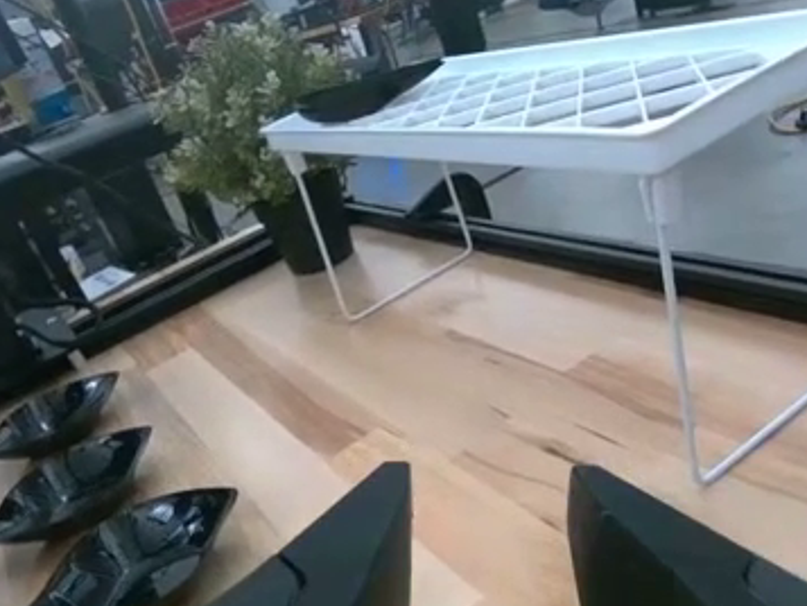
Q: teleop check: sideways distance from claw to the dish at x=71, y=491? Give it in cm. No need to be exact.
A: 22 cm to the left, more or less.
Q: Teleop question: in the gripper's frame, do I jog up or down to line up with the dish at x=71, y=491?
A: It's down in the gripper's frame.
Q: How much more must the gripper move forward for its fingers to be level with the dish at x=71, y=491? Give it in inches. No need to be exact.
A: Approximately 11 in.
